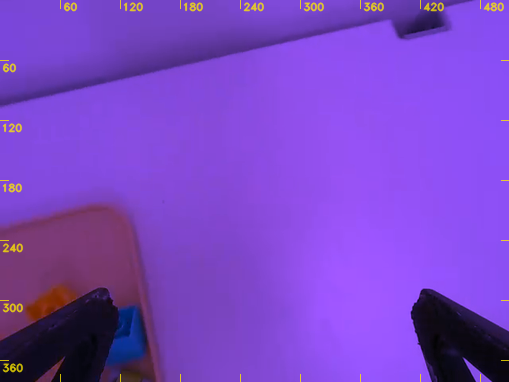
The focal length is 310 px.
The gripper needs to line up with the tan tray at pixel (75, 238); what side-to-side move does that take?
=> That's 6.9 in left.
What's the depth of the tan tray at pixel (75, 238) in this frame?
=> It's 11.3 in away.
